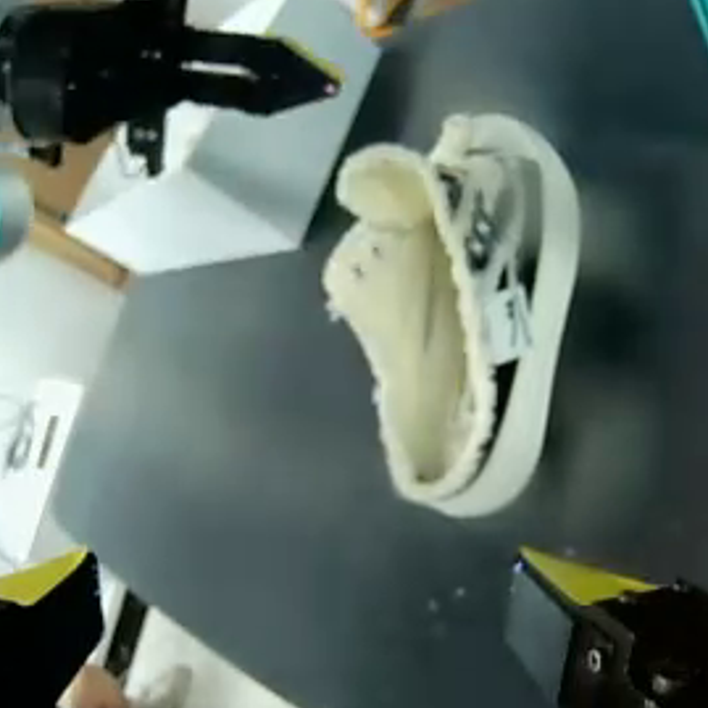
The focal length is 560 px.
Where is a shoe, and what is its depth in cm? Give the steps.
Location: (427, 322)
Edges: (326, 294), (561, 327)
Size in the image = sqrt((561 - 326)^2 + (327 - 294)^2) = 237 px
True size: about 13.2 cm
Distance from the camera = focal length * true size / size in the image = 560 * 13.2 / 237 = 31.2 cm
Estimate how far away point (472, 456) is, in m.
0.26
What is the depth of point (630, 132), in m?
0.31
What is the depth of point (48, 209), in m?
1.35
